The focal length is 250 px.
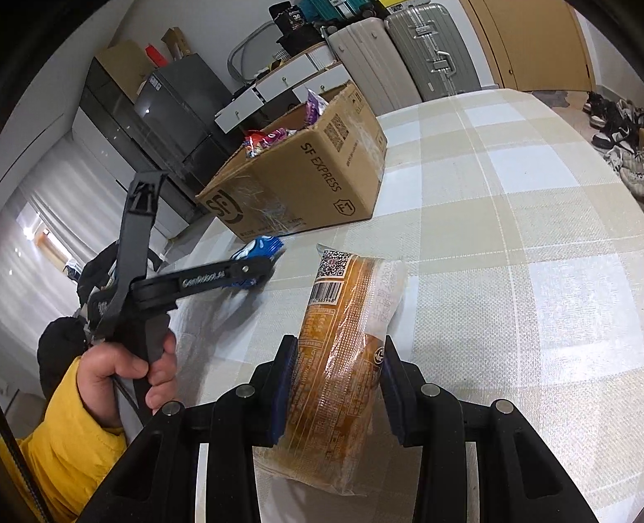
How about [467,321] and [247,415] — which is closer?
[247,415]

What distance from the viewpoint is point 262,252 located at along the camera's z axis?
281 millimetres

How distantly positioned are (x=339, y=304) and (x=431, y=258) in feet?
0.321

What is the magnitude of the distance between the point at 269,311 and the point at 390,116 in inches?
16.91

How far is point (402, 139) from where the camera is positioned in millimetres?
337

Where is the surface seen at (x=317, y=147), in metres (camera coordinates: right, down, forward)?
(-0.005, -0.097, 0.199)

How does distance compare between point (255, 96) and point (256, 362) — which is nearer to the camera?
point (256, 362)

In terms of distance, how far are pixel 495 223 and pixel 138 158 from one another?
10.985ft

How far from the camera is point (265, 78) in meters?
1.335

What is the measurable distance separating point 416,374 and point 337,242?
18.2cm

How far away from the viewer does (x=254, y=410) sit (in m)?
0.071

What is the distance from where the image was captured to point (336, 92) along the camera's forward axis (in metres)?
0.289

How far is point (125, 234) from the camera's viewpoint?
16.2 cm

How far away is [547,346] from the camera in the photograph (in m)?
0.095

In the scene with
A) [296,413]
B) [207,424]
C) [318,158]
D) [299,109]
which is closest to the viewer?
[207,424]

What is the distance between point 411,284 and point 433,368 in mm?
66

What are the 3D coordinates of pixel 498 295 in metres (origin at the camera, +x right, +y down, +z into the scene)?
(0.112, 0.020, 0.133)

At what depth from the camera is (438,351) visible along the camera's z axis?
0.442 ft

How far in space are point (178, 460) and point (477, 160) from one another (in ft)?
1.048

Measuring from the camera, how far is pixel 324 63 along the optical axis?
1.189m

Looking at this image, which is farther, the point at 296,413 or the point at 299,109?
the point at 299,109

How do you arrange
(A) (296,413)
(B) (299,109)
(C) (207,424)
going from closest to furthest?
(C) (207,424)
(A) (296,413)
(B) (299,109)

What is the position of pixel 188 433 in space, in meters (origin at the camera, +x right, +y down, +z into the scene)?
(-0.046, 0.056, 0.061)
